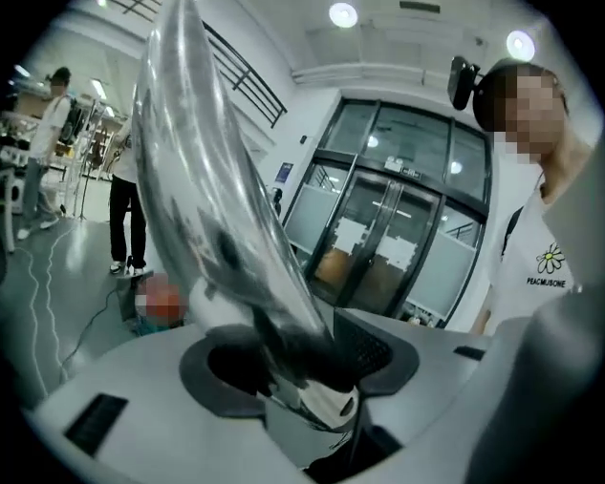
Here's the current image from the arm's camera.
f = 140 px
i need the depth for point [396, 161]
[A] 6.8 feet [B] 10.7 feet [C] 16.9 feet [D] 26.6 feet
[A] 6.8 feet
What's the distance to point [277, 162] from the camera position?
[A] 20.6 feet [B] 9.4 feet [C] 4.3 feet
[B] 9.4 feet
Point [379, 148] is how far from point [377, 182]?
[A] 2.8 feet [B] 0.9 feet [C] 1.6 feet
[A] 2.8 feet
